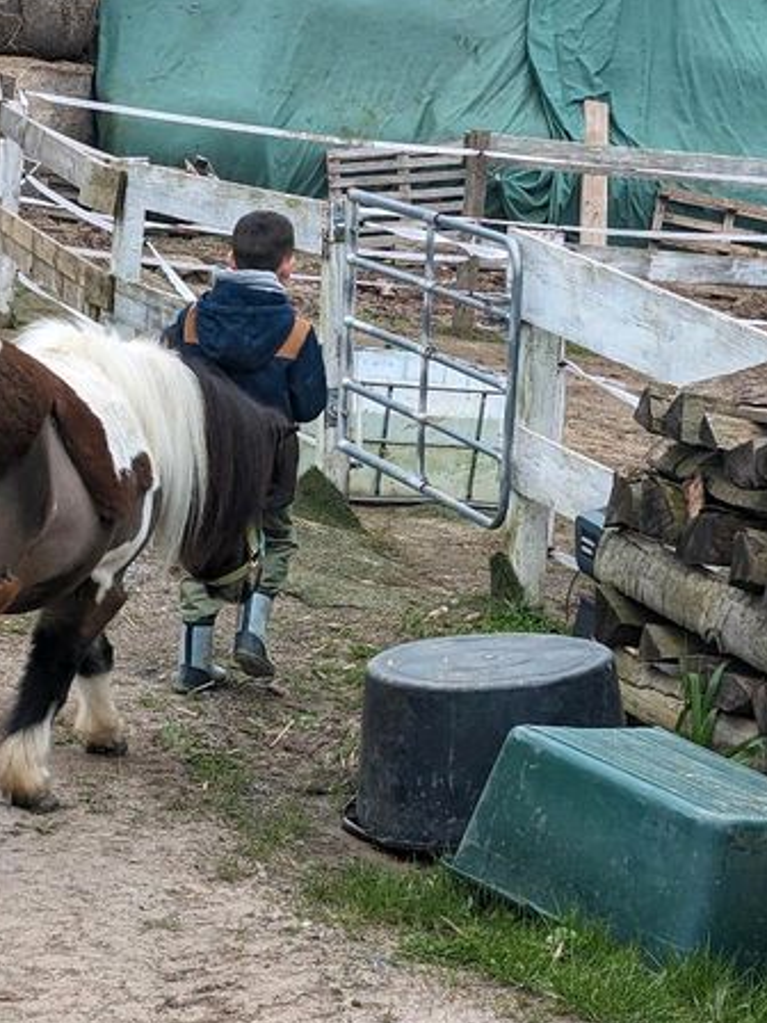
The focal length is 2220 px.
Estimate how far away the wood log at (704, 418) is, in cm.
586.3
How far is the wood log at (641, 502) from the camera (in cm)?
617.6
